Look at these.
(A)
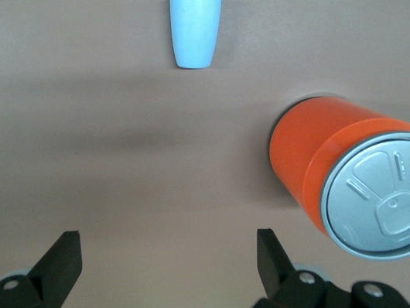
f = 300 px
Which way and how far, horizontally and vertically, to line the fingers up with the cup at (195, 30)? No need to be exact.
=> 23 mm to the right / 164 mm up
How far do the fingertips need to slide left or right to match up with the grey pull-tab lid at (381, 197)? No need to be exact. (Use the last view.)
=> 237 mm to the right
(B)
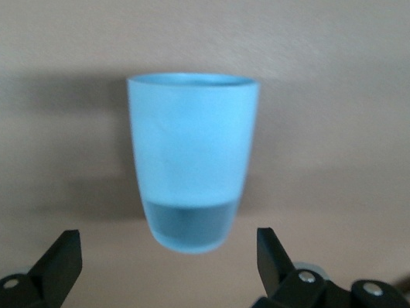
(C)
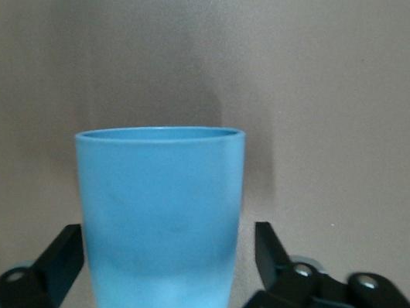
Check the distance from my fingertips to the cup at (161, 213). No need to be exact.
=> 51 mm
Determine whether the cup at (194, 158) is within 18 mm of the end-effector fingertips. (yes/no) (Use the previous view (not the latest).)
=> no
